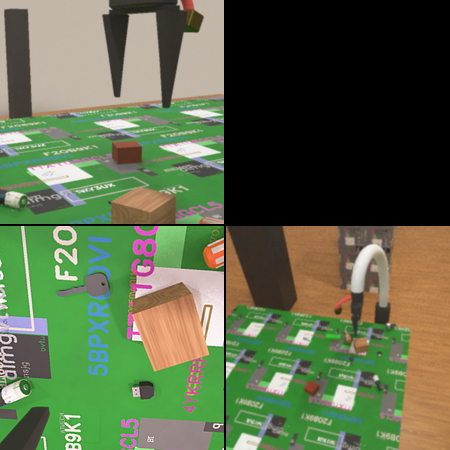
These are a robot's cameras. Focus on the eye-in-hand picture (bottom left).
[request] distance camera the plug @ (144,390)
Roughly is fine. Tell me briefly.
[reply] Around 289 mm.
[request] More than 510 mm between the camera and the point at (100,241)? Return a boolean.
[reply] false
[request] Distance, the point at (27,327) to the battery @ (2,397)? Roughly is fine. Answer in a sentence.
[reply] It comes to 92 mm.
